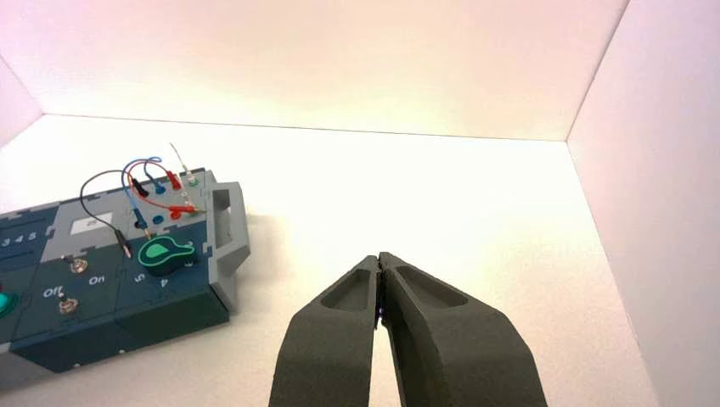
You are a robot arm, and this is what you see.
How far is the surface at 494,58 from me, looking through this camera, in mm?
569
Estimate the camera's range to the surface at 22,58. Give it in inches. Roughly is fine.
28
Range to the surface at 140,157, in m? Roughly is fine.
0.70
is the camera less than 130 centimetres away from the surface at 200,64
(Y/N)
Y.
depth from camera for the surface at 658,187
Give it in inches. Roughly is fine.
16
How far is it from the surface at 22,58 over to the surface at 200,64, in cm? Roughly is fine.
39
